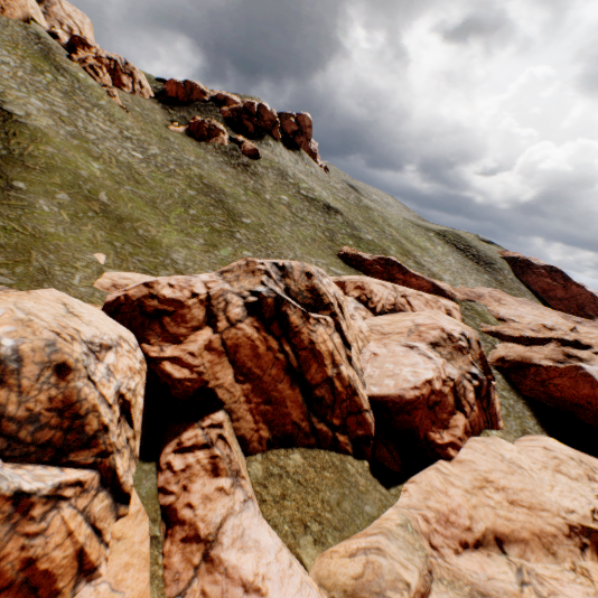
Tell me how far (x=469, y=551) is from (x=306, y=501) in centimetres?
900

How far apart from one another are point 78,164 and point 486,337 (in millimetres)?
48128

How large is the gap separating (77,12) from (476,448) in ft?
355

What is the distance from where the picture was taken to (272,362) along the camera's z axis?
788 inches

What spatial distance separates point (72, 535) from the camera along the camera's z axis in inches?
435

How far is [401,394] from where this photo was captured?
2288cm

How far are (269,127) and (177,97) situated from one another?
56.9ft

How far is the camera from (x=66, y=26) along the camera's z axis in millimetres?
74369

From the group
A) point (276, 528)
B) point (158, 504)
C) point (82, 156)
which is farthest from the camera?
point (82, 156)

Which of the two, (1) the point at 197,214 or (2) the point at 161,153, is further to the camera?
(2) the point at 161,153

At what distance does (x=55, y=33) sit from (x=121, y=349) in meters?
63.1

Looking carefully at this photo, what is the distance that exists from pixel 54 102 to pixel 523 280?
84.8 meters

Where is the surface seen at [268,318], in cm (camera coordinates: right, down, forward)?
(-181, 113, 2076)

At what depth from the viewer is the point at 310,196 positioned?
192 ft

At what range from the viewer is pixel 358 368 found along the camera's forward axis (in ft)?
83.0

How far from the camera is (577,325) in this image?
60040mm

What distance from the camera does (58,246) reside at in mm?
23548

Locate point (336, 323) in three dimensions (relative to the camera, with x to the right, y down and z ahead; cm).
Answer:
(247, 159, 2390)

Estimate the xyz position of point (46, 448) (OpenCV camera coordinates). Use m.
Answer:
(-8.20, 4.84, 11.42)

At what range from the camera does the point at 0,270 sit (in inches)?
784

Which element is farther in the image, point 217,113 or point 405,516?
point 217,113

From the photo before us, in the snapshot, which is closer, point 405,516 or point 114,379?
point 114,379

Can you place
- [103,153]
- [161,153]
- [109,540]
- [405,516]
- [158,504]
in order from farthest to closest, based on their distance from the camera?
[161,153] → [103,153] → [405,516] → [158,504] → [109,540]
